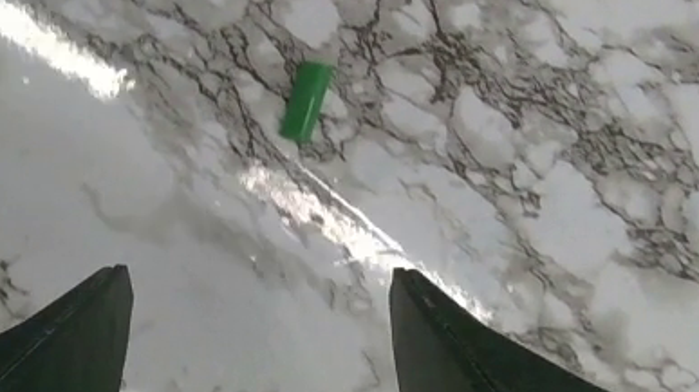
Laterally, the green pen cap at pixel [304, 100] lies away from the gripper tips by 1.2cm to the right.
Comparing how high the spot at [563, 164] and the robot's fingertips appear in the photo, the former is higher.
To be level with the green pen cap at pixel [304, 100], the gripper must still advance 12.4cm.
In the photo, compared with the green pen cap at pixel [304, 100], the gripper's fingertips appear lower.
